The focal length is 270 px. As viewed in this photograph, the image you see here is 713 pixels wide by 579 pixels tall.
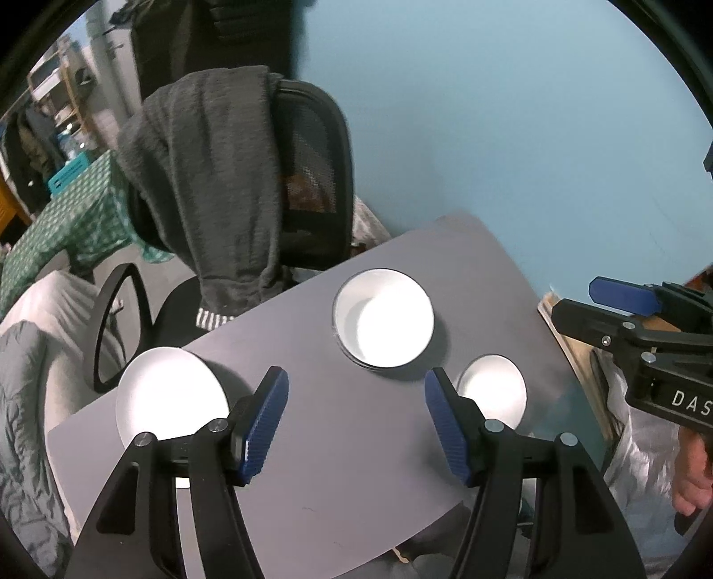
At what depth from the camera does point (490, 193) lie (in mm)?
422

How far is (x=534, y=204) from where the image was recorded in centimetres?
35.4

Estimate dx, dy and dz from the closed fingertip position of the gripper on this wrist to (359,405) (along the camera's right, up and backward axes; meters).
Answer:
(0.006, -0.094, -0.186)

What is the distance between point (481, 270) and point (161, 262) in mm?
1248

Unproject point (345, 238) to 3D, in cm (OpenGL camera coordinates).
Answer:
(-1.6, 9.9, -43.1)

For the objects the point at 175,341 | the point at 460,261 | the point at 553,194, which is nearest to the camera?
the point at 553,194

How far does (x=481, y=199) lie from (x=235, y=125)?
0.433 metres

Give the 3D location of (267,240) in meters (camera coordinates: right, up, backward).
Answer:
(-0.157, 0.106, -0.466)

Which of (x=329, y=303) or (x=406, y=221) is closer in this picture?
(x=329, y=303)

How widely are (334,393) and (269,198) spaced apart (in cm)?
30.6

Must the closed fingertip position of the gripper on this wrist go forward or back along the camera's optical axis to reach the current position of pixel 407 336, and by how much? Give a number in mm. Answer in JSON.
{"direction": "forward", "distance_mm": 208}

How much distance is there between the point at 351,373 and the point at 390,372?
0.163ft

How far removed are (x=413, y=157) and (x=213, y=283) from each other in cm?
51.3

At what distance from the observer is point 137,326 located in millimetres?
894

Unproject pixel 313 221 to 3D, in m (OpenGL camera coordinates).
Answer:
(-0.071, 0.136, -0.456)

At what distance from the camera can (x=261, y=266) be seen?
51.3 centimetres

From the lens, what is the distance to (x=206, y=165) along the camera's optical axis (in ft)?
1.100

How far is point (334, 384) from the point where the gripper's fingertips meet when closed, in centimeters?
20.5

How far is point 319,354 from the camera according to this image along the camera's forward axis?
0.334 metres

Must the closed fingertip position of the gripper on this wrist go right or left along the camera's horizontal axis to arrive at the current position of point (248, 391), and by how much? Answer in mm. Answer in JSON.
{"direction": "left", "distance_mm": 129}

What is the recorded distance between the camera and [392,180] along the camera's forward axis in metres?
0.643

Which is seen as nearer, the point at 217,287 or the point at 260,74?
the point at 260,74

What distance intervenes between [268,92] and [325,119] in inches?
3.58

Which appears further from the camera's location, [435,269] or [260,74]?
[435,269]

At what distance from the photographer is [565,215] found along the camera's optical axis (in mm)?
313

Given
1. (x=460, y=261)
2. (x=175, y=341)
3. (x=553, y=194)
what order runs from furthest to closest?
(x=175, y=341) > (x=460, y=261) > (x=553, y=194)

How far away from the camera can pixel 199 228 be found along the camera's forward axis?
42.5 cm
